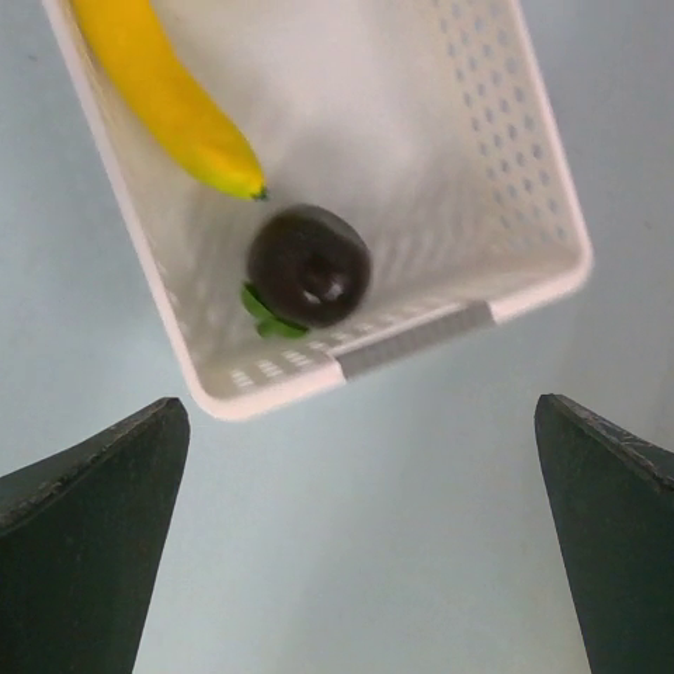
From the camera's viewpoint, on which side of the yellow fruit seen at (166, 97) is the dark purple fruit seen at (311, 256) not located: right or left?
left

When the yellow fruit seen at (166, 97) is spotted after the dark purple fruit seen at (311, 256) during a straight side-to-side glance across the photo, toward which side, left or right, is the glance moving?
left

